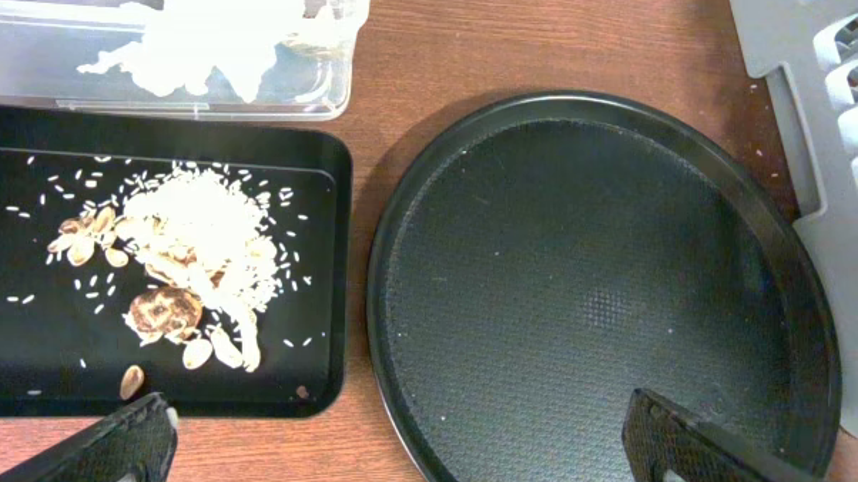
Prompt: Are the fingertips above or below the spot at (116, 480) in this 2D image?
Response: above

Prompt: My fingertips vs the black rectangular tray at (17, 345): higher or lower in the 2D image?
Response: lower

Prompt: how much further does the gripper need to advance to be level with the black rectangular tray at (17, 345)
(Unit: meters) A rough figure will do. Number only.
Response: 0.16

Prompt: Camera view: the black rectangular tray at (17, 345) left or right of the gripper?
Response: left

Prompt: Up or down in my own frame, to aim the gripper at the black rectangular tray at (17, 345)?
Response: down

